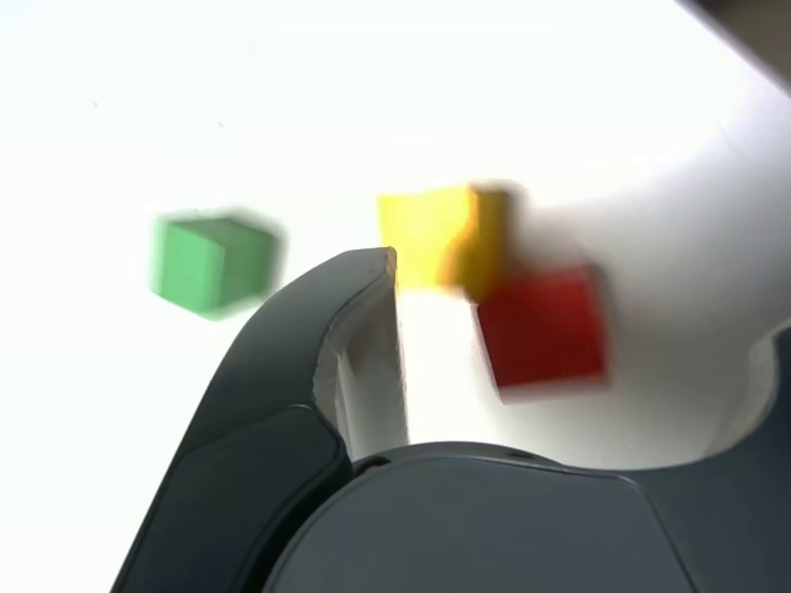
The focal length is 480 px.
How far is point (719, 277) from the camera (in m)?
0.177
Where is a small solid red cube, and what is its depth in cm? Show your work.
Location: (541, 326)
Opposite edges: (485, 340), (602, 321)
Size in pixels = √((602 - 485)² + (340 - 321)²) = 119 px
Physical size ≈ 4.3 cm
Depth = focal length × physical size / size in pixels = 480 × 4.3 / 119 = 17.3 cm
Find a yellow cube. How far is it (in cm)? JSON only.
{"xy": [446, 234], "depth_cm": 17.9}
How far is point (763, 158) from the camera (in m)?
0.165
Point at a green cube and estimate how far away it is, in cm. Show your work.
Location: (218, 262)
Opposite edges: (157, 266), (274, 266)
Size in pixels = 274 - 157 = 117 px
Physical size ≈ 5.8 cm
Depth = focal length × physical size / size in pixels = 480 × 5.8 / 117 = 23.8 cm
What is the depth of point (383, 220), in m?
0.190
